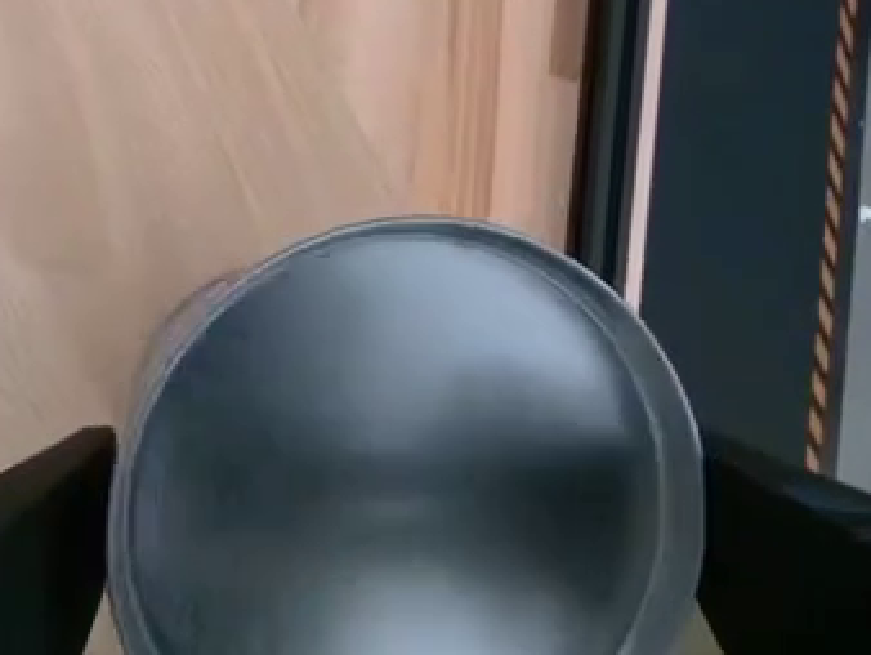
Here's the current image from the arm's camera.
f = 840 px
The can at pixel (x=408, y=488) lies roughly 5 millimetres from the fingertips.
